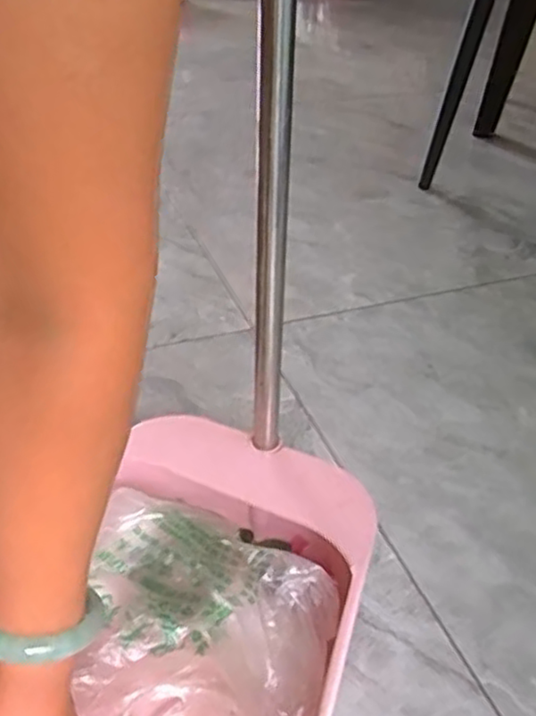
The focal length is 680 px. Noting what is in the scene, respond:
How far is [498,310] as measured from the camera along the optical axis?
0.904 metres

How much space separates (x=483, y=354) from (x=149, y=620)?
0.539 m

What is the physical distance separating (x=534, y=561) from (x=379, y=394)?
0.236 meters

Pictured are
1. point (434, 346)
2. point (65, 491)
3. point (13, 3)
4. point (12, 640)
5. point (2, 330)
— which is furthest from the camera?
point (434, 346)

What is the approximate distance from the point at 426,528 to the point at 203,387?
28.1cm

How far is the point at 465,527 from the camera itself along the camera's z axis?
605mm

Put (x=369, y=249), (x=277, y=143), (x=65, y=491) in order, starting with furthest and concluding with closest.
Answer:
(x=369, y=249) > (x=277, y=143) > (x=65, y=491)

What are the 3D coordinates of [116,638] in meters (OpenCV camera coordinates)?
(-0.094, 0.173, 0.418)

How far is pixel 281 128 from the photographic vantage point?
0.372 meters

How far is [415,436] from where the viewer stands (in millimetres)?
698

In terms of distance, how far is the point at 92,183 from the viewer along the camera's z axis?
0.679ft

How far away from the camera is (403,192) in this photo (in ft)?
3.994

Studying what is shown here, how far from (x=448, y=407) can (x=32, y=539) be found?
53.5cm

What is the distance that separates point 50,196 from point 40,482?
12.0cm

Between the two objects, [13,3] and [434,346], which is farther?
[434,346]

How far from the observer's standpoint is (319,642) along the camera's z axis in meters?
0.448

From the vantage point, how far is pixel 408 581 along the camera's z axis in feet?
1.825

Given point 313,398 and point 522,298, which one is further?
point 522,298

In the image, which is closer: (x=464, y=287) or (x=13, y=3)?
(x=13, y=3)

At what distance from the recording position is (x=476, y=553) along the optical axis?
0.580 metres

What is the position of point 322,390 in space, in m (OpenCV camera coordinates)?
(0.060, 0.036, 0.749)

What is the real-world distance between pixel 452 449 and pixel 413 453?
4.2 centimetres

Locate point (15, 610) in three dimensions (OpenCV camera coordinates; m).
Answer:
(-0.115, 0.115, 0.307)
